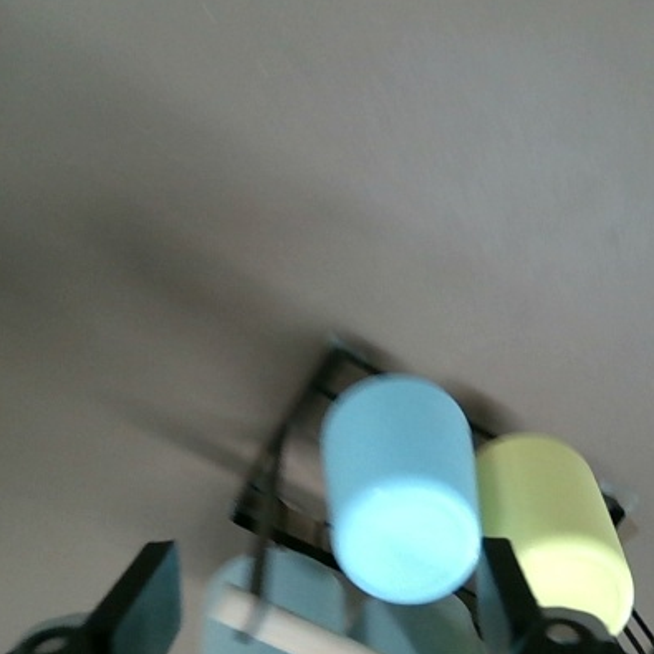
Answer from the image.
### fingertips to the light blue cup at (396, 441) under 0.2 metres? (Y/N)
Y

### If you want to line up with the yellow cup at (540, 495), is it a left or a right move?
right

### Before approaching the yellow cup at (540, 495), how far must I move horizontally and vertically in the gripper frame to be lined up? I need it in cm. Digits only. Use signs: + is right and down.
[8.7, 2.8]

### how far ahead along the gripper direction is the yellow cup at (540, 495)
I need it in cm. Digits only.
12.3

